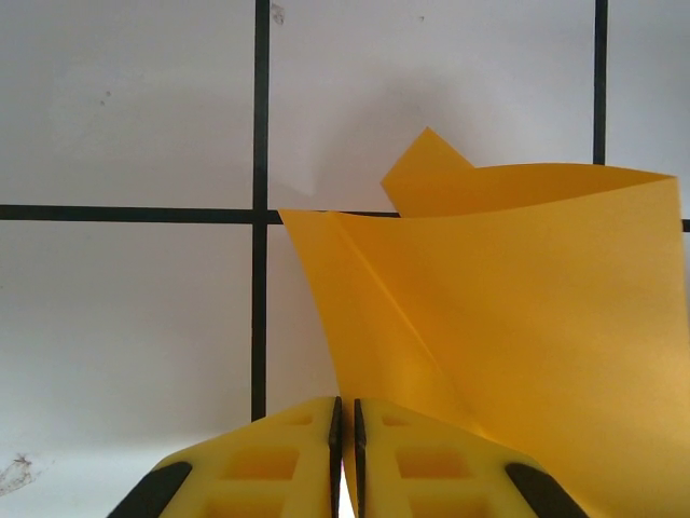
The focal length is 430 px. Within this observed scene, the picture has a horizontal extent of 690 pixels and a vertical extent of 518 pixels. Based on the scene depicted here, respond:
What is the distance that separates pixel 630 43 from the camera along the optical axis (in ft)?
0.416

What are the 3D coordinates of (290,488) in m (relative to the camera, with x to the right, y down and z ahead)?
(-0.007, 0.031, 0.058)

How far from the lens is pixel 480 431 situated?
0.122 m

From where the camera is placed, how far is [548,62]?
124mm

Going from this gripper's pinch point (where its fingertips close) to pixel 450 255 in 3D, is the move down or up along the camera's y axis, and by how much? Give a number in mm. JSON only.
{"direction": "up", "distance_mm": 36}

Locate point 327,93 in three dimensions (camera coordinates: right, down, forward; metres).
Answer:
(-0.004, -0.047, 0.118)

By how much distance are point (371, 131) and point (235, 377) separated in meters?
0.078

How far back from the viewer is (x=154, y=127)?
11.4 centimetres

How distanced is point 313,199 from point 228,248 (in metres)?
0.027

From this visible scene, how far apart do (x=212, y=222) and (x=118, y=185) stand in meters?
0.027

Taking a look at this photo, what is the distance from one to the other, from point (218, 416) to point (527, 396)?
8.7 cm

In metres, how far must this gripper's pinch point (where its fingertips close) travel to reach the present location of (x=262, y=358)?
0.034

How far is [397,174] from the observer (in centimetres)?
12.0

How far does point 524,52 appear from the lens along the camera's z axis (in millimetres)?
123

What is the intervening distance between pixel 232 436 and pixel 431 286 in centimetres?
6.5

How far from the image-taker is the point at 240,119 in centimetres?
11.6

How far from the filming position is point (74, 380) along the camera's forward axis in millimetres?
113

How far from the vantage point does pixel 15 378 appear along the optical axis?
11.1 cm

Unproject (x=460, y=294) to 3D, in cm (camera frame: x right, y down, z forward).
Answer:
(3.2, 0.9, 11.6)

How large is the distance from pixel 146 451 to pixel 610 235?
0.143 meters

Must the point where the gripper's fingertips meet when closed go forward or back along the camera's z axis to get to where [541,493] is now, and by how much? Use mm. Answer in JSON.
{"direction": "back", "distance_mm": 37}

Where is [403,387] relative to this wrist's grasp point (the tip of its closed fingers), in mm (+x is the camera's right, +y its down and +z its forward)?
(15, 0, 23)
